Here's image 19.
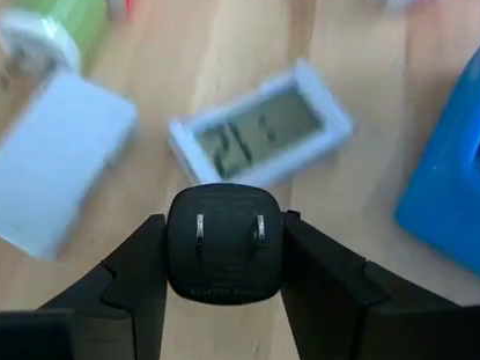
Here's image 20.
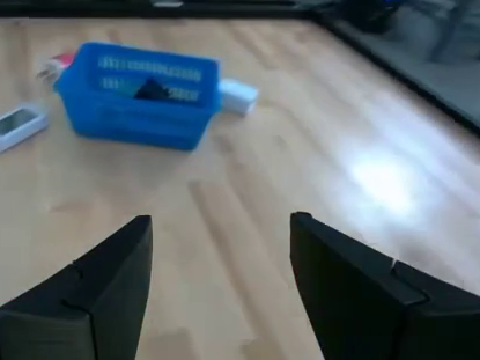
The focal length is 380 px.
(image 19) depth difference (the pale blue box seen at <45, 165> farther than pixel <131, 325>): 6 centimeters
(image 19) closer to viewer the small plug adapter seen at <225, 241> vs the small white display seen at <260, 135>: The small plug adapter
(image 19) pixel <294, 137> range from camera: 14 centimeters
